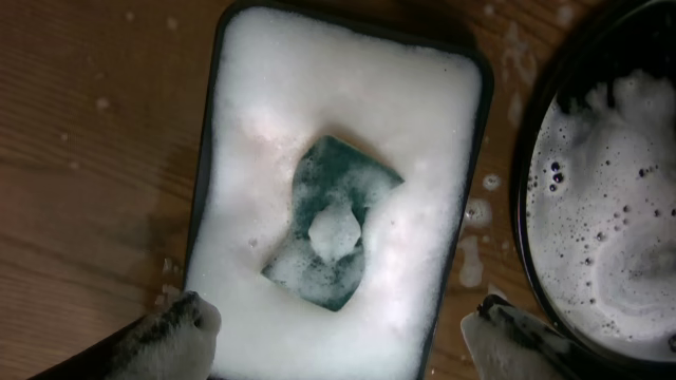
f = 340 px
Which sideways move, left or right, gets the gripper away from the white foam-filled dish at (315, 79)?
right
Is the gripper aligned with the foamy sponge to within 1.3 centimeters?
no
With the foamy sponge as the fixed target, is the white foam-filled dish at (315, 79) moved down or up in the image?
down
